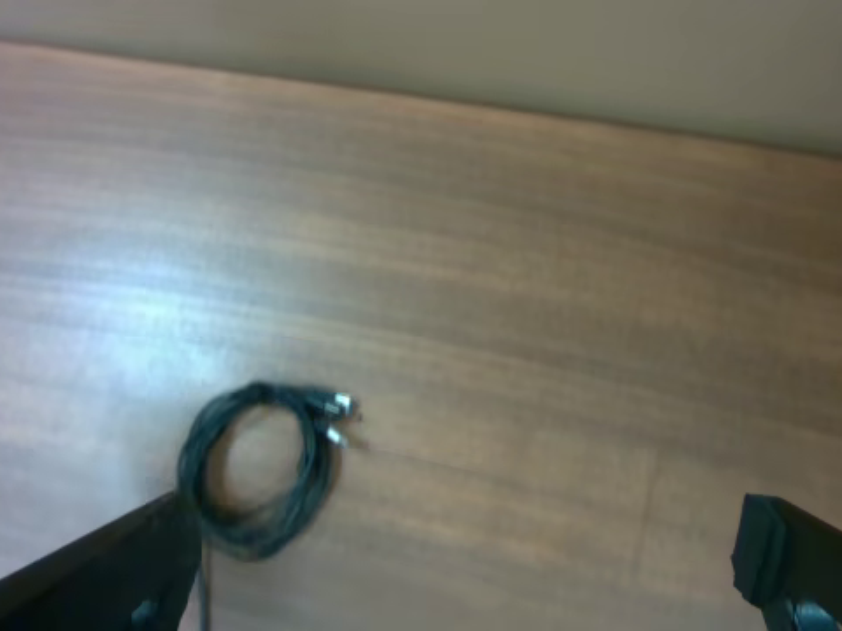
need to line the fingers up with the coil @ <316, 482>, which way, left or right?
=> left
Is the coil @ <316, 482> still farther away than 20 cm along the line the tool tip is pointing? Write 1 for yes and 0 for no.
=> 1
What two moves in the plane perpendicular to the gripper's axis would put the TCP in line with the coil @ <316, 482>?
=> left by 12.6 cm, then down by 23.0 cm
